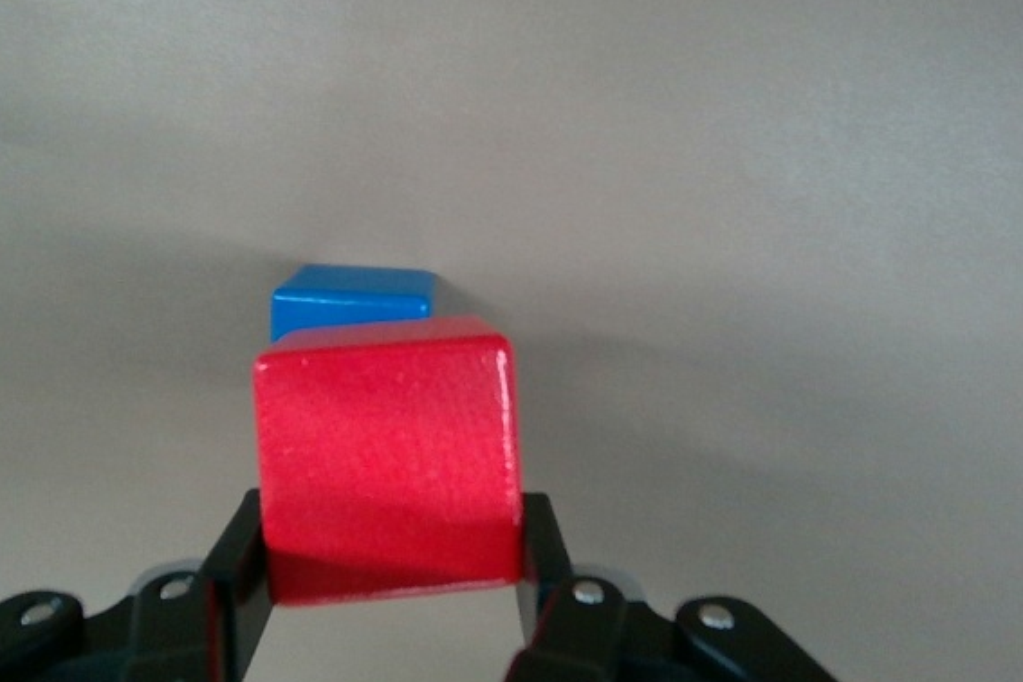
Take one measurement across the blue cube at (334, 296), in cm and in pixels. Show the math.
Actual span ≈ 5.8 cm
Opposite edges: (270, 306), (435, 281)
Span in the image = √((435 − 270)² + (306 − 281)²) = 167 px
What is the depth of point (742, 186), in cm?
25.4
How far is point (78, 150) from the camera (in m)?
0.255
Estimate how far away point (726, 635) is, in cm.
10.2
